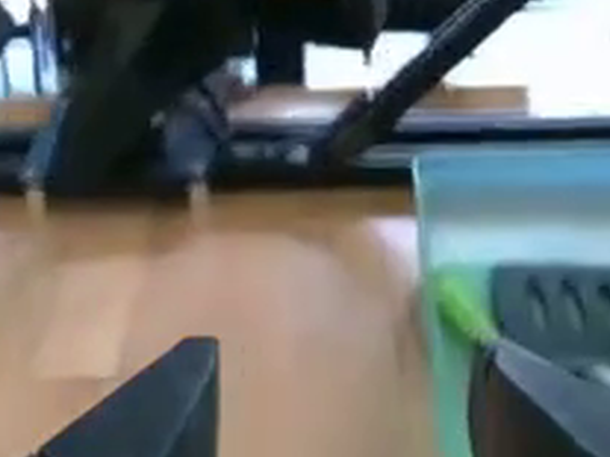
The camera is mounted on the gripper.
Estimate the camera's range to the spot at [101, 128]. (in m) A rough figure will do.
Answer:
0.29 metres.
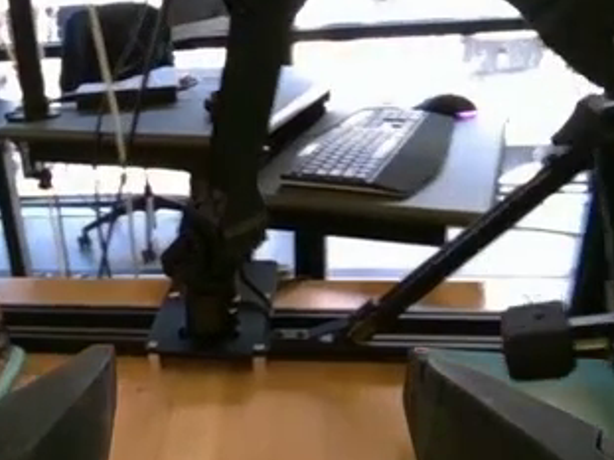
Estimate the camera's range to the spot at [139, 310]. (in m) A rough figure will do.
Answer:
0.71 metres.
